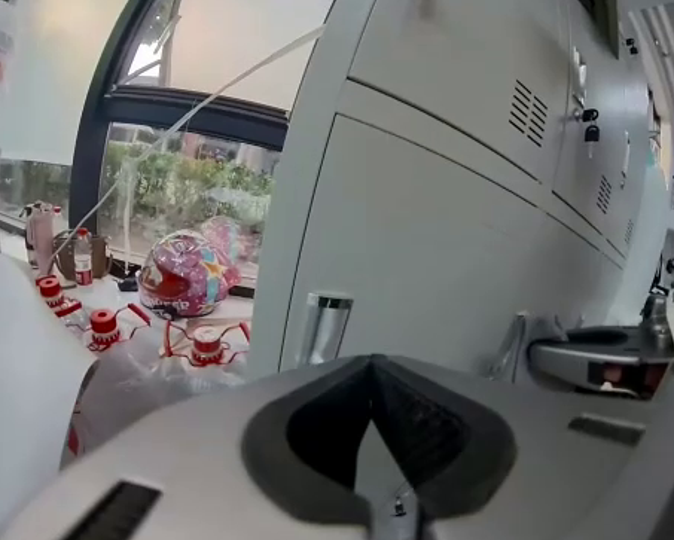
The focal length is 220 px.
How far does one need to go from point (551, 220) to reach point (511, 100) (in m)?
0.171

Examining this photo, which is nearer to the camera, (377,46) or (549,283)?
(377,46)

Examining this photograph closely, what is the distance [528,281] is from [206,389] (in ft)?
2.067

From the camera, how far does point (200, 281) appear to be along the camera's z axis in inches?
26.15

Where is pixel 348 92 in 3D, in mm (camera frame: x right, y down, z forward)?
(6, -135, 142)

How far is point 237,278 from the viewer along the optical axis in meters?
0.791

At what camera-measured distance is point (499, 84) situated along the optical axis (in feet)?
0.489

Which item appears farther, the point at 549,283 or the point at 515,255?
the point at 549,283

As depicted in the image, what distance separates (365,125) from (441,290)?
17.4 centimetres

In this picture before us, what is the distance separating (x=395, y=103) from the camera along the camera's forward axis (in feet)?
0.487

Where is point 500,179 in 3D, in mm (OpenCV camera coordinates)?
(171, -94, 186)

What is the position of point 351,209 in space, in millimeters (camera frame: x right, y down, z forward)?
(11, -49, 175)

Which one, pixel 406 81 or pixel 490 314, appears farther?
pixel 490 314

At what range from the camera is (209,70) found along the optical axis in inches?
25.88

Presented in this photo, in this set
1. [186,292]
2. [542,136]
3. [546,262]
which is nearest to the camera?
[542,136]

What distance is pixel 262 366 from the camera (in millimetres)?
211

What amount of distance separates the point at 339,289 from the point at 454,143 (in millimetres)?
170

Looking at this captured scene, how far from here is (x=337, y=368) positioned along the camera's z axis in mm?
96

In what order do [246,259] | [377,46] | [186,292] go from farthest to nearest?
[246,259] → [186,292] → [377,46]

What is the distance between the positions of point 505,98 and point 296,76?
844mm

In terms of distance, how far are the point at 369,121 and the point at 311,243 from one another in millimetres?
108

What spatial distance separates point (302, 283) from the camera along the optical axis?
0.190 m

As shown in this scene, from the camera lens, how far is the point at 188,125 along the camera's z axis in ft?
2.199
